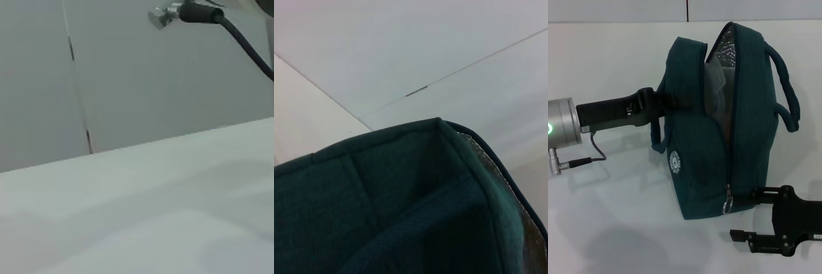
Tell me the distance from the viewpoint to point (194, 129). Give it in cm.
I'd estimate 148.9 centimetres.

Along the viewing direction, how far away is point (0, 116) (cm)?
Roughly 146.7 centimetres.

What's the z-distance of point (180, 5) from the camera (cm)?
38.4 centimetres, roughly.

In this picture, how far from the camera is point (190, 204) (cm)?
About 57.6 centimetres from the camera.

